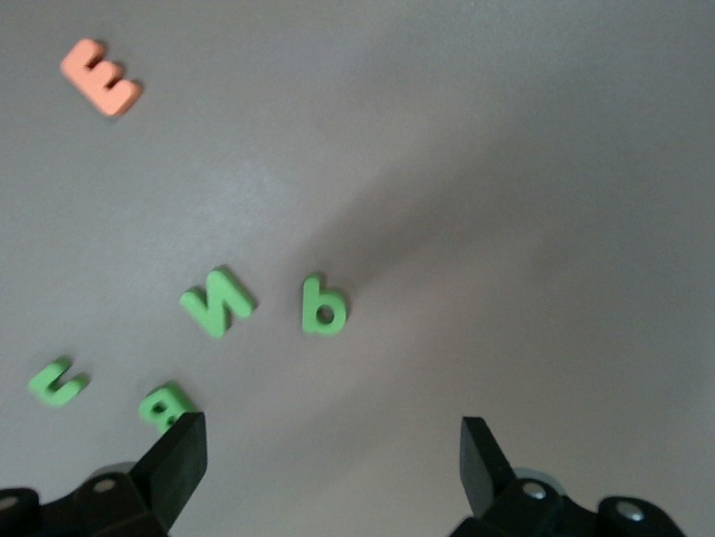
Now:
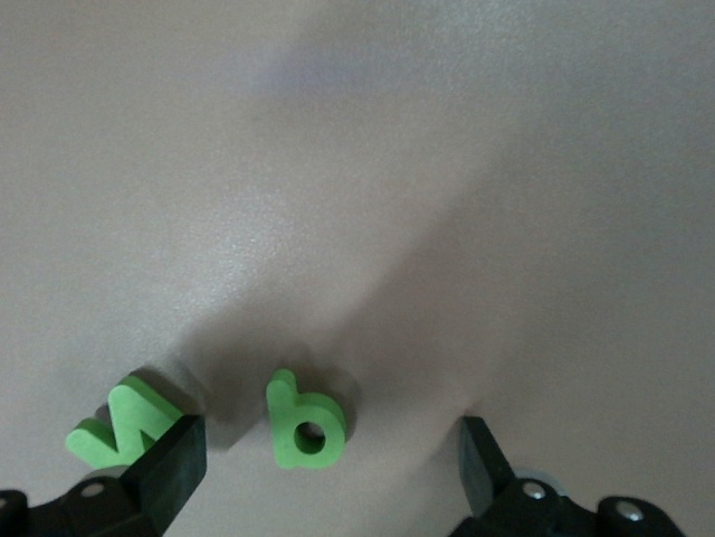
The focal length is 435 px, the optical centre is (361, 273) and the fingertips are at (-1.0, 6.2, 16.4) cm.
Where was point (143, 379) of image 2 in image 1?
[225, 270]
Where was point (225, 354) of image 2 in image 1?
[278, 262]
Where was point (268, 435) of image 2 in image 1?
[298, 313]
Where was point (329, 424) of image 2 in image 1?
[338, 306]
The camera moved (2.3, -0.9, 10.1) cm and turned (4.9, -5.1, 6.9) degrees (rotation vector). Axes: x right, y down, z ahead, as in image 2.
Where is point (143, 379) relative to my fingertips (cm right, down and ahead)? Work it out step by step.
Match in image 1: (225, 270)
Lens distortion: small
With the camera's turn undone = (225, 270) rotated by (-4.9, 5.1, -6.9) degrees = (269, 321)
Disparity in x = 269 - 143 = 126 px
Pixels from centre = 269 - 361 = -92 px
Depth = (focal length * move right - pixels from centre * move ahead) / disparity = (435 * 2.3 - (-92) * 10.1) / 126 = (1000.5 - (-929.2)) / 126 = 1929.7 / 126 = 15.3 cm
Right of the camera = (x - centre x) * depth / focal length = (143 - 361) * 15.3 / 435 = -7.7 cm
Down from the camera = (y - centre y) * depth / focal length = (379 - 273) * 15.3 / 435 = 3.7 cm
From the fingertips = (right, down, depth) - fingertips = (-7.7, 3.7, 15.3) - (-1.0, 6.2, 16.4) = (-6.7, -2.5, -1.1) cm
Would the fingertips close on that exact spot? no
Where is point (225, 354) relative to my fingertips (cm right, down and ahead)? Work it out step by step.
Match in image 1: (278, 262)
Lens distortion: small
With the camera's turn undone = (278, 262) rotated by (-4.9, 5.1, -6.9) degrees = (319, 307)
Disparity in x = 319 - 225 = 94 px
Pixels from centre = 319 - 361 = -42 px
Depth = (focal length * move right - pixels from centre * move ahead) / disparity = (435 * 2.3 - (-42) * 10.1) / 94 = (1000.5 - (-424.2)) / 94 = 1424.7 / 94 = 15.2 cm
Right of the camera = (x - centre x) * depth / focal length = (225 - 361) * 15.2 / 435 = -4.8 cm
Down from the camera = (y - centre y) * depth / focal length = (354 - 273) * 15.2 / 435 = 2.8 cm
From the fingertips = (right, down, depth) - fingertips = (-4.8, 2.8, 15.2) - (-1.0, 6.2, 16.4) = (-3.8, -3.4, -1.2) cm
Would the fingertips close on that exact spot? no
